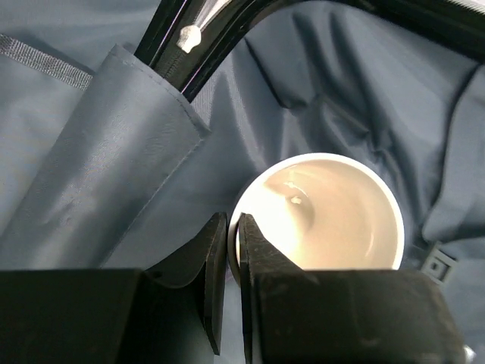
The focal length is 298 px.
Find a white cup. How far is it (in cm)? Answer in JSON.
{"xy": [334, 220], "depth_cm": 17.7}
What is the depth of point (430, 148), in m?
0.20
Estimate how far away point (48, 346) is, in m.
0.03
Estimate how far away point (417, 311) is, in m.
0.03
